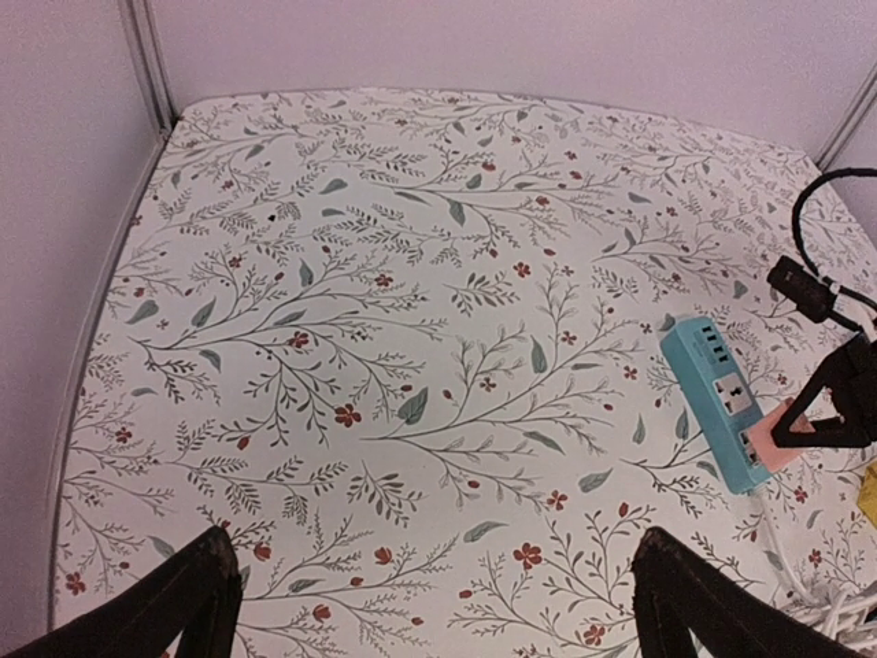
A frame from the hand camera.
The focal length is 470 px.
[request] In the camera view, is neither 'the gripper is left of the blue power strip' nor 'the blue power strip is right of the gripper' false?
[reply] yes
[request] If you push the pink plug sideways from its left side, as seen from the camera, does it move away from the gripper or toward the gripper?
[reply] away from the gripper
[request] If a gradient fades the image to black at its bottom edge, which of the blue power strip or the pink plug would be dimmed more?
[reply] the pink plug
[request] Suppose you stand behind the camera facing the same way. Which shoulder, left or right, is the pink plug closer to?
[reply] right
